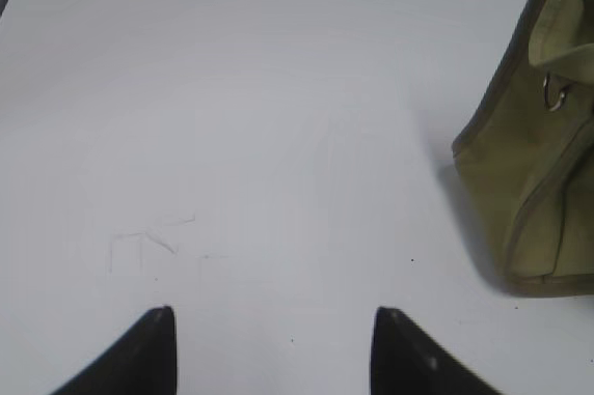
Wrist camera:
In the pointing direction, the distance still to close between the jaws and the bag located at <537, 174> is 14.9 centimeters.
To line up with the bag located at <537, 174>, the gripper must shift right.
